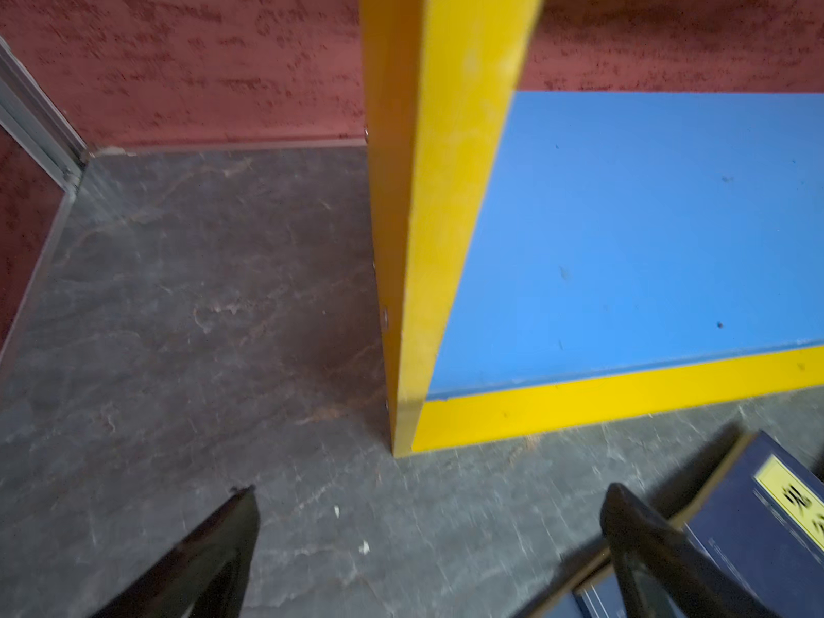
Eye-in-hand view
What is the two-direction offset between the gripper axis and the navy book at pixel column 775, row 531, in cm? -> right by 24.9 centimetres and down by 15.7 centimetres
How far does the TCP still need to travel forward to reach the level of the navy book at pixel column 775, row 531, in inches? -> 3.6 inches
